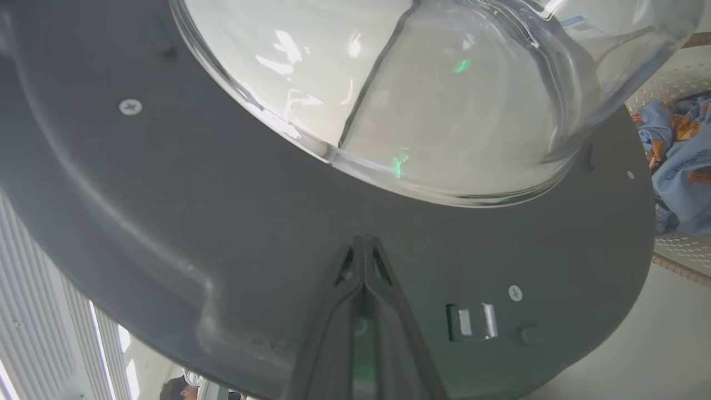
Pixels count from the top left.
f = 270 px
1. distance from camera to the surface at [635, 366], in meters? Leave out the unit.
0.364
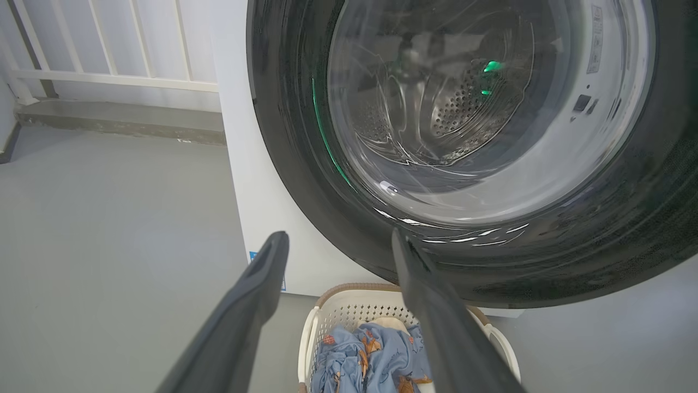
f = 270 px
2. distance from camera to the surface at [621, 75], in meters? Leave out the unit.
0.304
